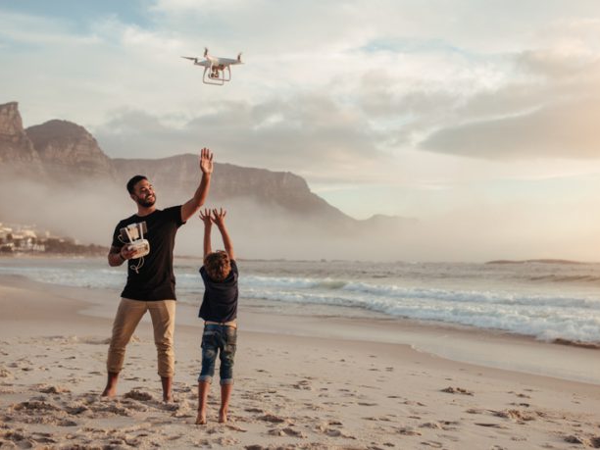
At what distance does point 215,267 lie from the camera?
189 inches

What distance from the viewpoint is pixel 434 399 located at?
643cm

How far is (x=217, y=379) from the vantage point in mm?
7089

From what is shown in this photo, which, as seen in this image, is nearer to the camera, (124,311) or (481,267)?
(124,311)

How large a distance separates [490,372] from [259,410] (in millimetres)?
4648

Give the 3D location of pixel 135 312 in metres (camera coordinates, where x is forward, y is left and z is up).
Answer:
(5.49, 1.57, -0.83)

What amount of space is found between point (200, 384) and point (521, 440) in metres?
2.80

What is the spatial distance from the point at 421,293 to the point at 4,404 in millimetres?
22477

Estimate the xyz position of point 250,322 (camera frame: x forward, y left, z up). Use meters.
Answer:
(15.36, 1.33, -2.62)

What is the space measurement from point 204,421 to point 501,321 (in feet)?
38.4

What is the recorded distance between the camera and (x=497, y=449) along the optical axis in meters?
4.53

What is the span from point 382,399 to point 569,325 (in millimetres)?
8740

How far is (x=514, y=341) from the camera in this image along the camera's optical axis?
12258mm

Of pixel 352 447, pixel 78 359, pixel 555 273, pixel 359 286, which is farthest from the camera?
pixel 555 273

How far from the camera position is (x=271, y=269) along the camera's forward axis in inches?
2832

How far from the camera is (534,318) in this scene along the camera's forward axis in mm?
14883

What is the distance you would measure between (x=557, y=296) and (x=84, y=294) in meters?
19.9

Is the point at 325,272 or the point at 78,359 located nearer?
the point at 78,359

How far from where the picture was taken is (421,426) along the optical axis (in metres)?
5.10

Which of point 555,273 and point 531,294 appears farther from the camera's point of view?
point 555,273

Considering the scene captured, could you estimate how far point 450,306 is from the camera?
1987 centimetres

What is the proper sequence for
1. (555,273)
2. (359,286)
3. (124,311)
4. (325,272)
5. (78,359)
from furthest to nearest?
(325,272), (555,273), (359,286), (78,359), (124,311)

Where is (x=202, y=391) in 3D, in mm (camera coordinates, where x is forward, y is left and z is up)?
(4838, 823, -1410)
